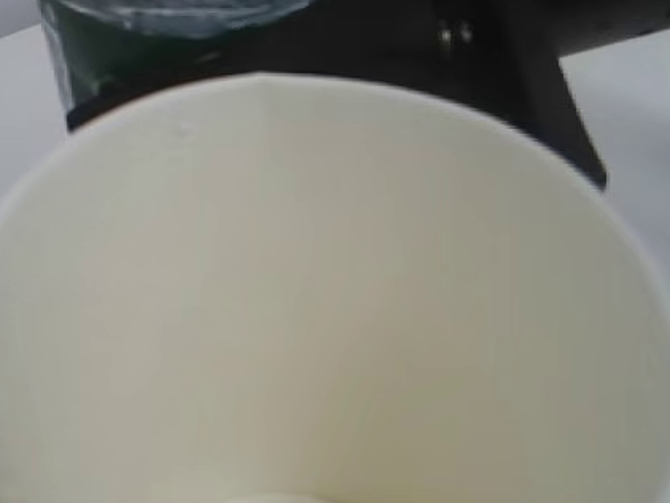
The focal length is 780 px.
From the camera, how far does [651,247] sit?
0.334 meters

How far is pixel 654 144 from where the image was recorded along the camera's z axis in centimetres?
39.5

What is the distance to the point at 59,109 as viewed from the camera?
1.213ft

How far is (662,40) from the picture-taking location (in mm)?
488

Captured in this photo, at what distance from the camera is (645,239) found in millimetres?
337

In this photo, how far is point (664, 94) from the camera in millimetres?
435

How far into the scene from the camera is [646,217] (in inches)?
13.71

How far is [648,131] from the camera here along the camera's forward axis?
40.4 cm
